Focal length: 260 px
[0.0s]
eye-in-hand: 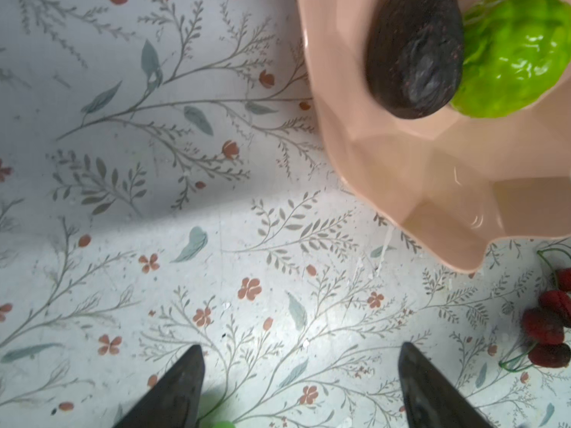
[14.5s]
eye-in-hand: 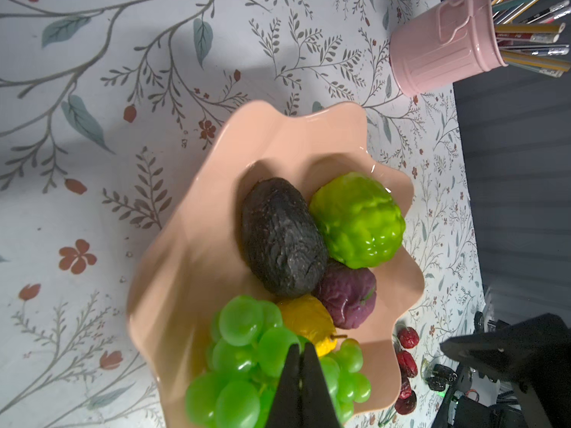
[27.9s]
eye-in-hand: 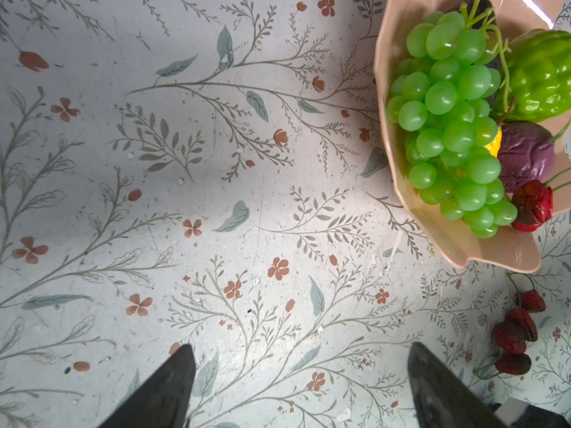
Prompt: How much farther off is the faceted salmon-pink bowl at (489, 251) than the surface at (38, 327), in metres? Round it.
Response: 0.05 metres

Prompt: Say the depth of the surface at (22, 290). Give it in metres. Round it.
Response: 0.15 metres

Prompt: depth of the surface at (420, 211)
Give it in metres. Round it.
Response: 0.18 metres

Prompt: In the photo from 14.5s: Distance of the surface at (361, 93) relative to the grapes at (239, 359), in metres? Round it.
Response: 0.29 metres

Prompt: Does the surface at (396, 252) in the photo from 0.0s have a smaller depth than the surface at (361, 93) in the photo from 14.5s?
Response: Yes

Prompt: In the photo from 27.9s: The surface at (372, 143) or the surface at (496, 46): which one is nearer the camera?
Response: The surface at (496, 46)

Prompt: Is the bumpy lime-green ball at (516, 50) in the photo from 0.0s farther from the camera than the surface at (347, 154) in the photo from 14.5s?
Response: No

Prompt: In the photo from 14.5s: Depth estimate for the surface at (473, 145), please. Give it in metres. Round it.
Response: 0.54 metres

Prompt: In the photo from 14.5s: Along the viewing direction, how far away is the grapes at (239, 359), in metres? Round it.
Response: 0.12 metres

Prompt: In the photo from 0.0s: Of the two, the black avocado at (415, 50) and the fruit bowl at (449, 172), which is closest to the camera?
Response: The black avocado

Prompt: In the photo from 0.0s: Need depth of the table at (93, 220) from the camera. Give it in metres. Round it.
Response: 0.17 metres

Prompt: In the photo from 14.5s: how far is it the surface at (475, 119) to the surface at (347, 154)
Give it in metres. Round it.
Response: 0.48 metres

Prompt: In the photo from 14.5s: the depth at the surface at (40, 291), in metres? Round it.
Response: 0.14 metres

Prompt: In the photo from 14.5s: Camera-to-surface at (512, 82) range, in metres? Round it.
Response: 0.46 metres

